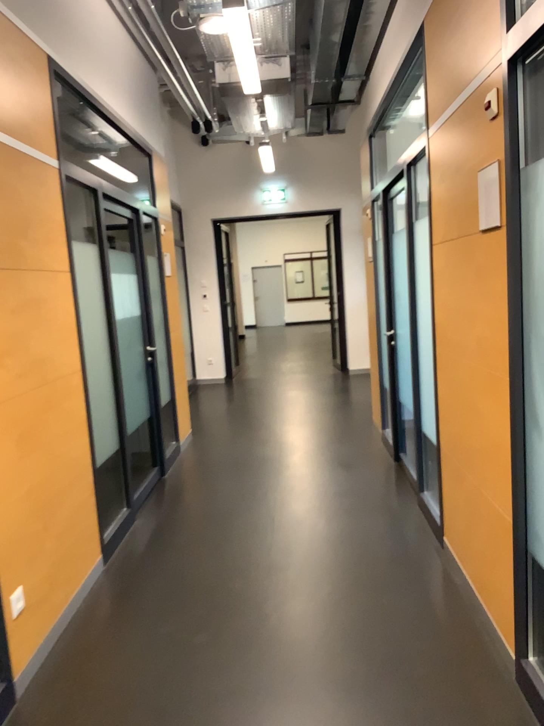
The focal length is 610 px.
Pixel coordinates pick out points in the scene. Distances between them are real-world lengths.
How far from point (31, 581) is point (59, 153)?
1977 mm

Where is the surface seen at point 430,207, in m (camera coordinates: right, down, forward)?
(0.77, -0.75, 2.97)

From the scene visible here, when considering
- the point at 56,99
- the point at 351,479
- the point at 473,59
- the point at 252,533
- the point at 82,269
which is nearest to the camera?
the point at 473,59

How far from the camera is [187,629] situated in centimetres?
261

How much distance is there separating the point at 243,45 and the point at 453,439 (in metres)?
2.80

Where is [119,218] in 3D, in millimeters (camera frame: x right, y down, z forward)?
(-1017, -940, 4020)

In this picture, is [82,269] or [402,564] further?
[82,269]

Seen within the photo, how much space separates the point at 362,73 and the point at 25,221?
3090 millimetres

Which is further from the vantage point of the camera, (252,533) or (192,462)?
(192,462)

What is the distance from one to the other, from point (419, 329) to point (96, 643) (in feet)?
7.49

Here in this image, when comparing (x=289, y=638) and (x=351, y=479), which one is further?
(x=351, y=479)

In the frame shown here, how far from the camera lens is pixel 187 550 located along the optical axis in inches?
133

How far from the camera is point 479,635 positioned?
7.89 feet

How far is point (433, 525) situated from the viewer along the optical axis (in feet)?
11.4

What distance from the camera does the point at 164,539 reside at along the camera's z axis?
3.56 meters

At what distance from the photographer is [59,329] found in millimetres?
2863

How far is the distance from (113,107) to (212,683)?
133 inches

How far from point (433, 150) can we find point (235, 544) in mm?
2281

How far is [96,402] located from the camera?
3484mm

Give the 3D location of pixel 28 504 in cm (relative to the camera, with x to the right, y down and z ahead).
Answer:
(-98, 58, 244)

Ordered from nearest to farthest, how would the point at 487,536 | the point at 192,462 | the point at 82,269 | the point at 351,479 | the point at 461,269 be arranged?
the point at 487,536 < the point at 461,269 < the point at 82,269 < the point at 351,479 < the point at 192,462

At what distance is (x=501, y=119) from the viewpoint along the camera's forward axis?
6.16 feet

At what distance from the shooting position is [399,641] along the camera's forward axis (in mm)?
2418
